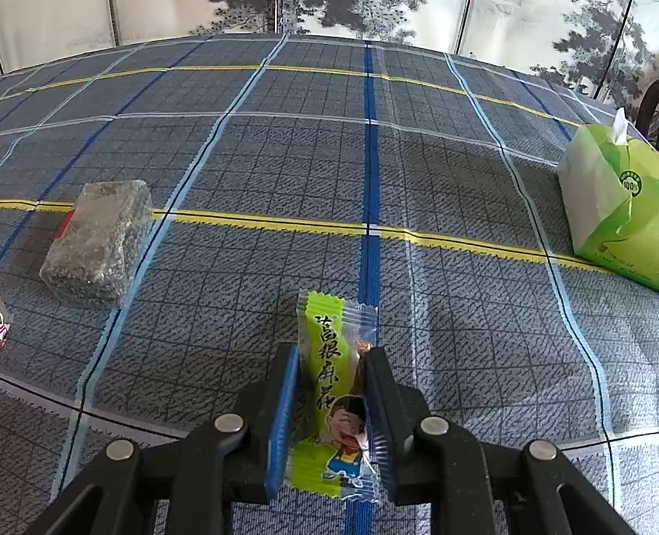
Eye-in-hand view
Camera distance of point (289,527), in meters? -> 0.091 meters
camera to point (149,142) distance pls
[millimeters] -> 217 millimeters
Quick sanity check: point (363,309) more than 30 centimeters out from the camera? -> no
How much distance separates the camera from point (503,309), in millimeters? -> 151 millimeters
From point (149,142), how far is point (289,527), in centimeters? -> 23.8 centimeters
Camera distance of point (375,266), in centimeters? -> 16.1 centimeters
